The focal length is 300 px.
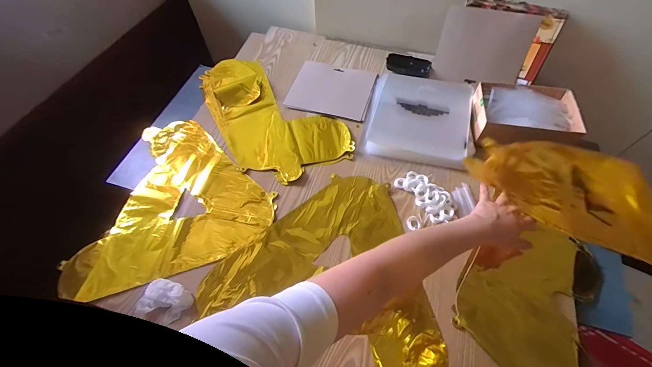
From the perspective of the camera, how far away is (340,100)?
819 mm

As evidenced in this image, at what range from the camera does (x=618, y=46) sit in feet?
2.310

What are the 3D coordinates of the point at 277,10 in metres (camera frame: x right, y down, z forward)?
(-0.238, -0.838, 1.457)

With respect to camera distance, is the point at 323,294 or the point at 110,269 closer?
the point at 323,294

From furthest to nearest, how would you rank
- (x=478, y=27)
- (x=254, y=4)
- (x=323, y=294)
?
(x=254, y=4), (x=478, y=27), (x=323, y=294)

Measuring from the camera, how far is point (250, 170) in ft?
2.107

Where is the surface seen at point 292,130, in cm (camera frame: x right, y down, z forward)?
(-7.8, -12.2, 69.5)

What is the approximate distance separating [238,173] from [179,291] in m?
0.252

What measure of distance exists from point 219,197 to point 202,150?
0.137 meters

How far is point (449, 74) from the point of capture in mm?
757

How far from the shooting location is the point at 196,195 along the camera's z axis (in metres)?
0.614

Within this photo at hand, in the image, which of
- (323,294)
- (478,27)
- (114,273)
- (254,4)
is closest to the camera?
(323,294)

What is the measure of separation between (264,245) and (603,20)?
913mm

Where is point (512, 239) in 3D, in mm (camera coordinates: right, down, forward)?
(312, 94, 502)

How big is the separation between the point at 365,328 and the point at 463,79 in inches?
24.94

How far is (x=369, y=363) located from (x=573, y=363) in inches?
11.44

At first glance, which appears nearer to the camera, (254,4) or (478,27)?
(478,27)

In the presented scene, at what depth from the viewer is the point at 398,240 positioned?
387mm

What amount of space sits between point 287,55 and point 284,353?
778 mm

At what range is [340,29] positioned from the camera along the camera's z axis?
845mm

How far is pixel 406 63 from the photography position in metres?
0.781

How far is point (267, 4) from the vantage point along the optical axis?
1410mm
